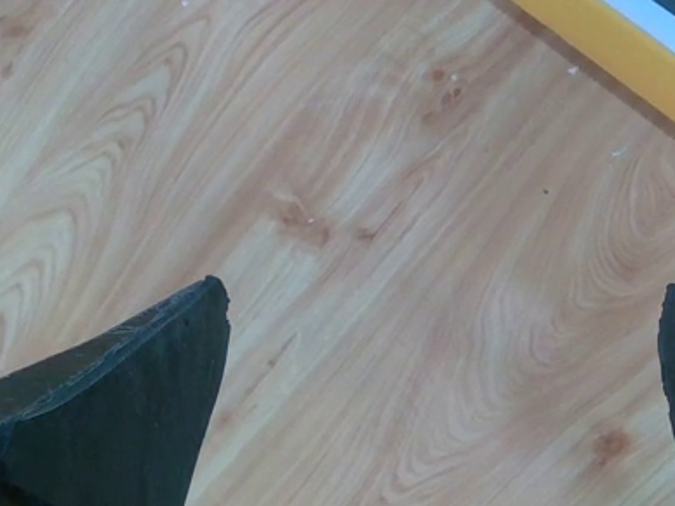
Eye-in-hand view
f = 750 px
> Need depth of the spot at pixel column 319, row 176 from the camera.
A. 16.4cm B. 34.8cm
B.
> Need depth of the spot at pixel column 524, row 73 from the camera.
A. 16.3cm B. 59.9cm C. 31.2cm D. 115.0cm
C.
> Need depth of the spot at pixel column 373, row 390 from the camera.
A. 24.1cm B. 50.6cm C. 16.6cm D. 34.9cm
D.
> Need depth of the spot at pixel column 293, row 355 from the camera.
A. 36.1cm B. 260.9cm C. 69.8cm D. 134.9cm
A.
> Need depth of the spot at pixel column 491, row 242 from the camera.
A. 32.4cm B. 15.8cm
A.
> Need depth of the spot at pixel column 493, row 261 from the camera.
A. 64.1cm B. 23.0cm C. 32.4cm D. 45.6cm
C.
